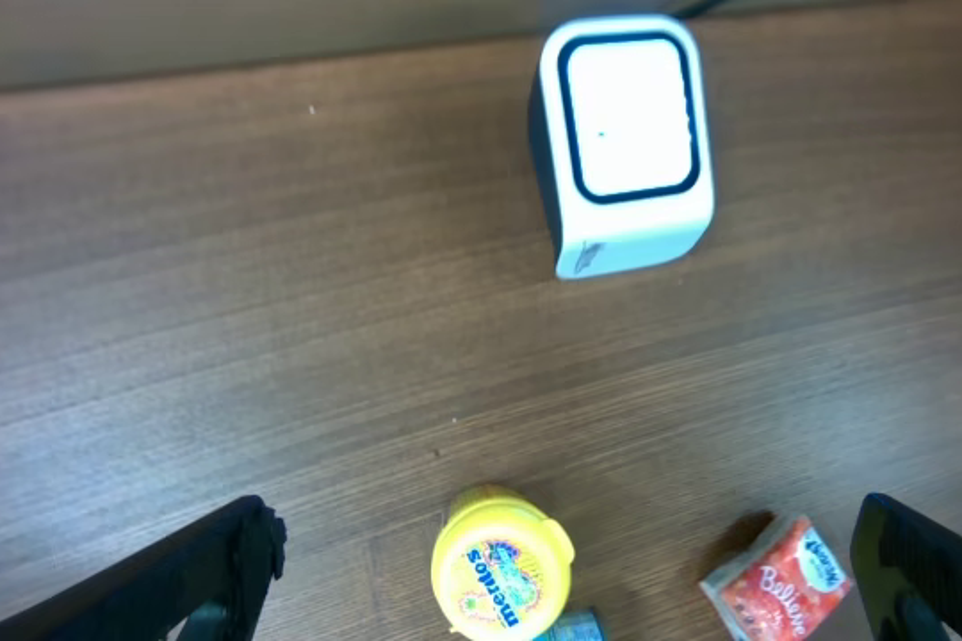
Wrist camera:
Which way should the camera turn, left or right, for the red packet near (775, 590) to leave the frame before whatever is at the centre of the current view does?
Left.

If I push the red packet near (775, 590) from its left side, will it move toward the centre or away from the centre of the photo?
Away from the centre.

